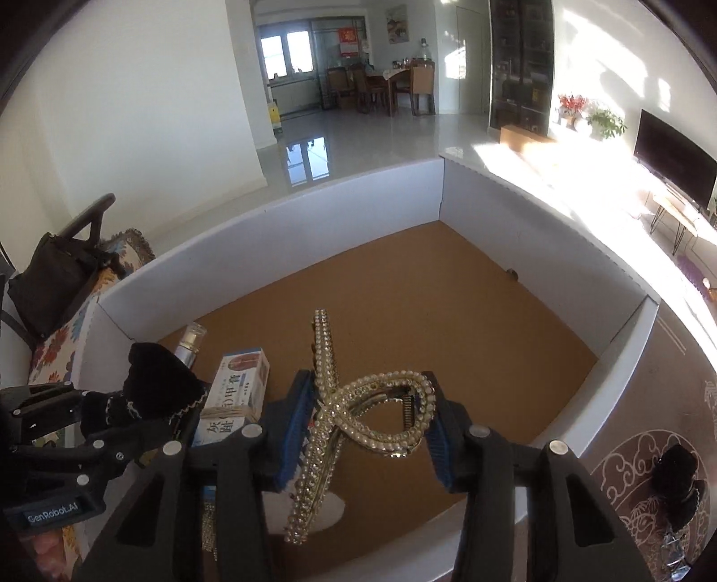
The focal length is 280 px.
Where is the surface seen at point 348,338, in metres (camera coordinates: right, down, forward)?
(-0.013, 0.029, 0.252)

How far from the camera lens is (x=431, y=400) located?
9.6cm

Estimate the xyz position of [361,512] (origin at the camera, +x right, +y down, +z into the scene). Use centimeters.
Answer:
(0.0, 14.3, 15.3)

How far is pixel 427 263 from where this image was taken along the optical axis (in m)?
0.305

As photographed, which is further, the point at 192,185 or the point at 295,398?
the point at 192,185

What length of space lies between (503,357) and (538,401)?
0.052m

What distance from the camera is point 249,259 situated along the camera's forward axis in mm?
268

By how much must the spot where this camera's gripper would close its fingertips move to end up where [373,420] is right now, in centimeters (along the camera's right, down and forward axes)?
(0.7, 4.9, 6.7)

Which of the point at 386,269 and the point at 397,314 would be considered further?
the point at 386,269

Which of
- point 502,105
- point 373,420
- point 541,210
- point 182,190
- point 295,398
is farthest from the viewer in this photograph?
point 502,105

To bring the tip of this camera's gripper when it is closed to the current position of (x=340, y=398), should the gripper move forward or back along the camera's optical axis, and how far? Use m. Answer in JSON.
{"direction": "back", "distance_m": 0.026}

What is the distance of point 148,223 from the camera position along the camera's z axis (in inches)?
56.35

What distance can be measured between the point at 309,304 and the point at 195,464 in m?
0.227

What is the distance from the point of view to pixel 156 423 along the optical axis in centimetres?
9.4

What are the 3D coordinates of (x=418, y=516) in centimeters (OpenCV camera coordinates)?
(3.8, 14.3, 14.5)

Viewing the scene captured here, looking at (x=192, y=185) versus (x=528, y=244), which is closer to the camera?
(x=528, y=244)

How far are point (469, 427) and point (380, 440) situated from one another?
3.2cm

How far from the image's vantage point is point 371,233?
12.84 inches

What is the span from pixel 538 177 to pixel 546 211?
2.188 metres

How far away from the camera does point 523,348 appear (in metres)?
0.223

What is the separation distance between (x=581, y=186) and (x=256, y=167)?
263.2 centimetres

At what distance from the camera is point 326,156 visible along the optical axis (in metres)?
2.243

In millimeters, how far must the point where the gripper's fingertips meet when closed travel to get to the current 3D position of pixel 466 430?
62

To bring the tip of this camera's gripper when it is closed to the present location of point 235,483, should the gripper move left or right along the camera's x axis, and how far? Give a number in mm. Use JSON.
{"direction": "left", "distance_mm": 32}

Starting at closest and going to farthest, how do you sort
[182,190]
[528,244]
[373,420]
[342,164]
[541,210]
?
[373,420], [541,210], [528,244], [182,190], [342,164]

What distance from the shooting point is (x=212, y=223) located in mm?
1556

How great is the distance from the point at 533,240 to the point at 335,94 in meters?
5.068
